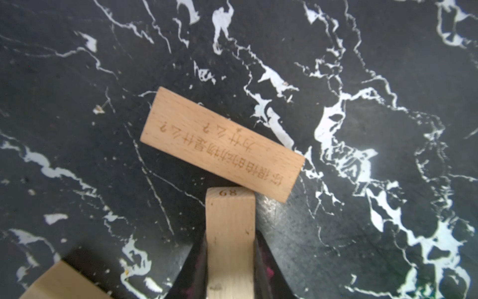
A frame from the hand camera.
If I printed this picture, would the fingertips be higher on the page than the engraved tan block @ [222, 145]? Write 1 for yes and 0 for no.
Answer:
0.
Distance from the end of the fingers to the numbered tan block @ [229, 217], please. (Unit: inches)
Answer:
0.9 inches from the fingertips.
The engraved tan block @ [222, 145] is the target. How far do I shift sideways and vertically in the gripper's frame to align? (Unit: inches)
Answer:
Move 0.2 inches left and 2.1 inches up.
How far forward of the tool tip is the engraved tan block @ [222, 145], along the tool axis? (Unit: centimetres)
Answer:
Estimated 0.7 centimetres.
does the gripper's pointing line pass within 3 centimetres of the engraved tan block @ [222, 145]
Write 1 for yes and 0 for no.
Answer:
0
